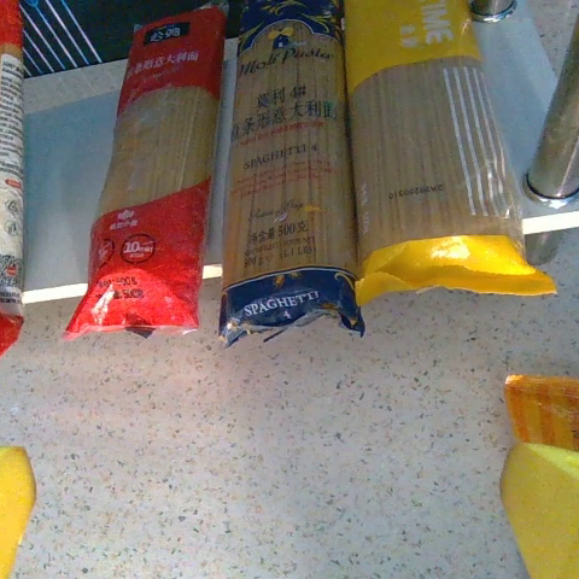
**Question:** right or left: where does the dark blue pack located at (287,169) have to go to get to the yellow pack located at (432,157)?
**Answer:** right

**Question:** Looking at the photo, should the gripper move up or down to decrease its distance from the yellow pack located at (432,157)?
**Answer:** up

